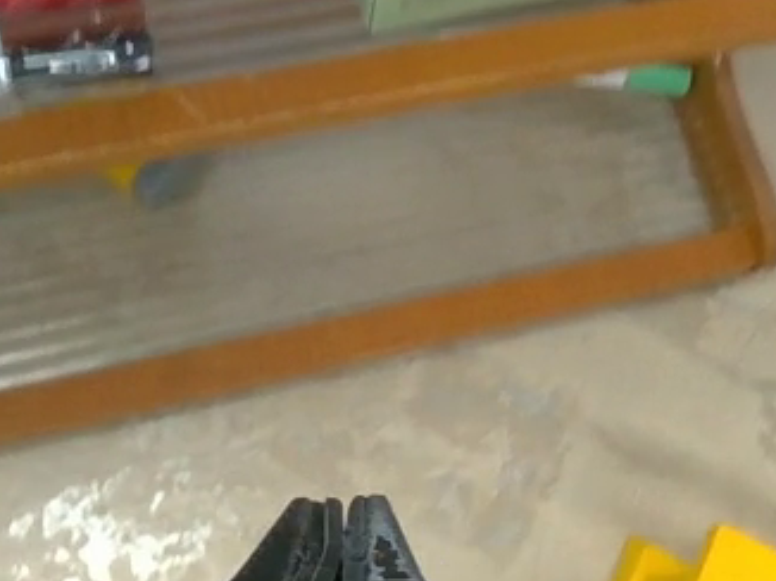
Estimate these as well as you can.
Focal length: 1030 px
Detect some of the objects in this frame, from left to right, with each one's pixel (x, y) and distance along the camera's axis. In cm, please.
1. yellow gray object: [165, 182]; 43.3 cm
2. green white tube: [655, 79]; 47.0 cm

